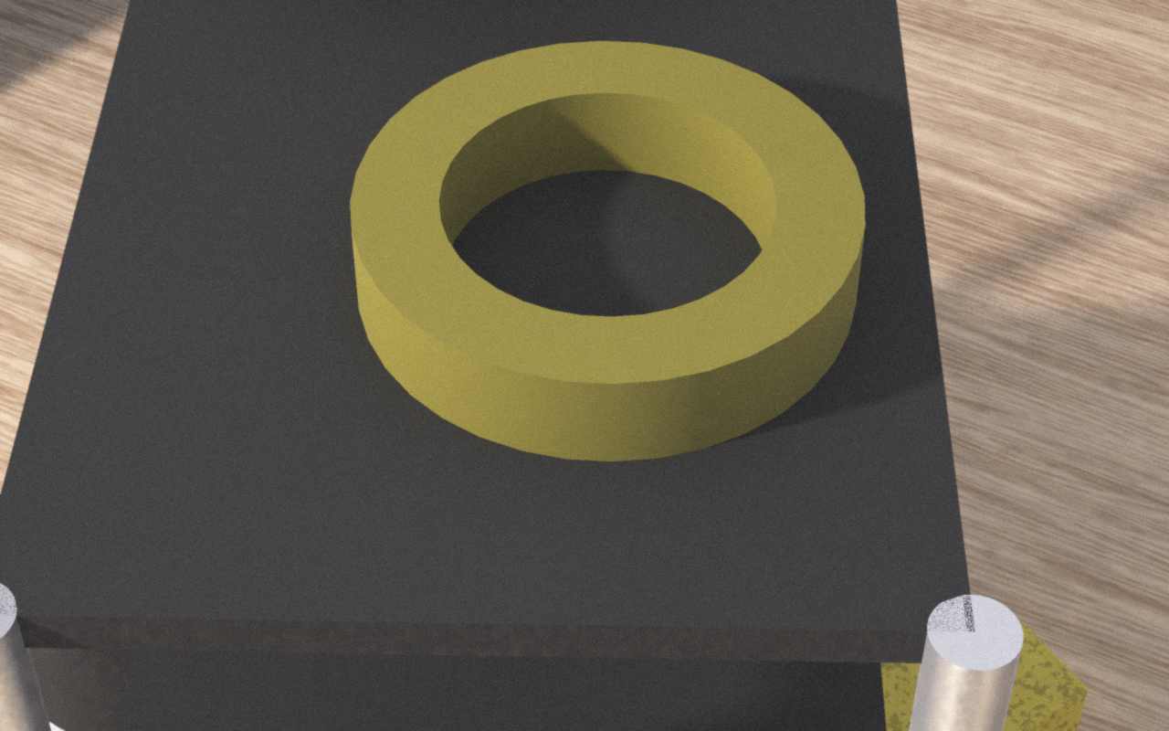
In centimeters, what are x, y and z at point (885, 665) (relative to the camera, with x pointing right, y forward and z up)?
(14.1, 108.5, -14.1)

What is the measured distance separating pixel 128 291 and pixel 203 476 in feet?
0.204

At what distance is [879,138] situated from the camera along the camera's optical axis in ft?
1.879

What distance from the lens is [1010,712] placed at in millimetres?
1065

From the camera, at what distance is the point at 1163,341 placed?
1.292 meters

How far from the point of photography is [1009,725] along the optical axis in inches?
41.72

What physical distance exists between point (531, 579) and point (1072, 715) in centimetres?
66.5

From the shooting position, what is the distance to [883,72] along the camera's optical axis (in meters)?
0.591

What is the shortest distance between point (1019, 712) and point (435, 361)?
0.637m

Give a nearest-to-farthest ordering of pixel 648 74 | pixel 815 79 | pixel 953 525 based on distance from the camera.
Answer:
pixel 953 525 → pixel 648 74 → pixel 815 79

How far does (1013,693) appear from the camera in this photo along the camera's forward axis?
1073 mm

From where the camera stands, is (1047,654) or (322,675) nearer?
(322,675)

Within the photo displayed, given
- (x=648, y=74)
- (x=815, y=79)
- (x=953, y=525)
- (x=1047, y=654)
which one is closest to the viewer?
(x=953, y=525)

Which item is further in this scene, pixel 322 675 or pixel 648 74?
pixel 322 675

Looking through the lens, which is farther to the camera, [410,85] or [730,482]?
[410,85]

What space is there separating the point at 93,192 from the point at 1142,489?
0.783 metres

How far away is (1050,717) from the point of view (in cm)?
107.0

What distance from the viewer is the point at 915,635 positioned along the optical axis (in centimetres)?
46.6

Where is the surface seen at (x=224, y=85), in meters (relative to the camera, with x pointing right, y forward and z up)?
(-0.092, 0.587, 0.071)

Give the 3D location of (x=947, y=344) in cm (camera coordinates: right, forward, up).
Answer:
(20.3, 129.0, 1.2)

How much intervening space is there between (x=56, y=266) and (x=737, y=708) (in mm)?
812

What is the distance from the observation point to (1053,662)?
1085 millimetres

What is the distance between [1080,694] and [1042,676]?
0.76 inches
